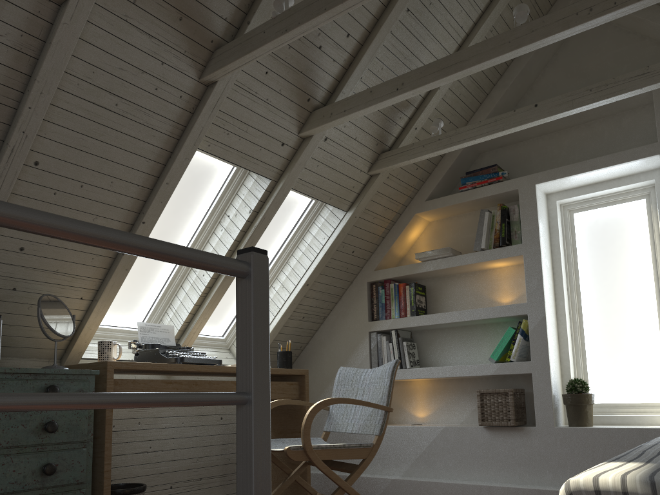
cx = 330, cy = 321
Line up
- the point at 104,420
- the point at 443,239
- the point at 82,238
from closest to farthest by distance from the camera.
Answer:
the point at 82,238
the point at 104,420
the point at 443,239

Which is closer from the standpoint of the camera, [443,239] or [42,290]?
[42,290]

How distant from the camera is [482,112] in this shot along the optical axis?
3.37 metres

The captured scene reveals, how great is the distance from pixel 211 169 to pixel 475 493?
2.22 m

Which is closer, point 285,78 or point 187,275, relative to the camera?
point 285,78

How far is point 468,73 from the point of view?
7.30 feet

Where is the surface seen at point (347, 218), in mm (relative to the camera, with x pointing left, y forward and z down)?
(-99, 3295, -599)

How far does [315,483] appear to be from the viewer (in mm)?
3759

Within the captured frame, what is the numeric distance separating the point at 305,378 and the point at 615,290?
5.99ft

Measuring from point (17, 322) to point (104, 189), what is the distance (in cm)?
72

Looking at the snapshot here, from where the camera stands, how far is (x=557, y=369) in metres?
3.11

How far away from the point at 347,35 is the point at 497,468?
2.32m

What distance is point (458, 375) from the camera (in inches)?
130

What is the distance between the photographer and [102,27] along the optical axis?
1900mm

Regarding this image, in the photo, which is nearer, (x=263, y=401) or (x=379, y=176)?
(x=263, y=401)

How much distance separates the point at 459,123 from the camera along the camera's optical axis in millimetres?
3369

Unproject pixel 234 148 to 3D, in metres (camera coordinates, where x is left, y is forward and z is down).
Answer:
(0.43, 2.54, -0.77)

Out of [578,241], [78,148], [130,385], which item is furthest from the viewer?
[578,241]

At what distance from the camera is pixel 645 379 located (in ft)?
9.98

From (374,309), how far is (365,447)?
60.3 inches

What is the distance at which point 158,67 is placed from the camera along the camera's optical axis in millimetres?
2099

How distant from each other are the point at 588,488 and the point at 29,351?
242 centimetres

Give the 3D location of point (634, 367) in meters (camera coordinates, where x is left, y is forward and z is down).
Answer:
(-1.65, 3.08, 0.25)
